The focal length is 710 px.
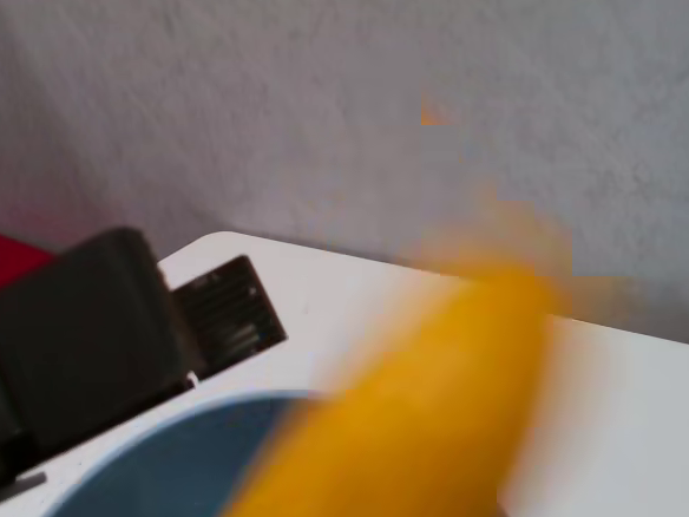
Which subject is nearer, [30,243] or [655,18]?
[655,18]

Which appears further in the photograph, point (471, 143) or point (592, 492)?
point (471, 143)

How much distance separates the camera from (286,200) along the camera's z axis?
76.4 centimetres

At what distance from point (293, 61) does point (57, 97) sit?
42.5 cm

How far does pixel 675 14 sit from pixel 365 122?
0.274 m

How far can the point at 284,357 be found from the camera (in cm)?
59.3

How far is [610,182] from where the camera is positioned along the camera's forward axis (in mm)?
530

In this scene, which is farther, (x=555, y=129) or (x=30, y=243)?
(x=30, y=243)

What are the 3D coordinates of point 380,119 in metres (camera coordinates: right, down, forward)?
(0.032, -0.123, 0.631)

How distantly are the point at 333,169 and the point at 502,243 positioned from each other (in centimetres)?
18.3

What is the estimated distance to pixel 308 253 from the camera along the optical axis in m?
0.762

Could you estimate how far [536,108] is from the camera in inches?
21.06

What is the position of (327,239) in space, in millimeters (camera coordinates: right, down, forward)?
(-18, -21, 758)

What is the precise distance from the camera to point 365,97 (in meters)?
0.628

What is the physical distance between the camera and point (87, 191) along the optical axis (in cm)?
101.1

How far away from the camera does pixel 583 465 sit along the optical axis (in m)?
0.436

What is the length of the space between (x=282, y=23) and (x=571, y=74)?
26.6cm

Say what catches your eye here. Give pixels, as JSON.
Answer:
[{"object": "blurred banana", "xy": [428, 411]}, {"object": "bowl", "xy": [168, 482]}]
